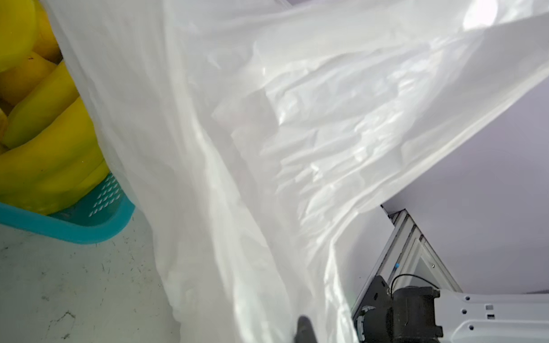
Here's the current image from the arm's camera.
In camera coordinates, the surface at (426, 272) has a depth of 0.690m.
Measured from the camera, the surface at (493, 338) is 0.356m away.
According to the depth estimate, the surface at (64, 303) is 0.325m from the camera.
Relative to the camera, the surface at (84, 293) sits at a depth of 0.337m.
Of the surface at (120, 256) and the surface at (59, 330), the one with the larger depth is the surface at (120, 256).
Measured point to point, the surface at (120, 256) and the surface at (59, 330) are 0.081m apart.
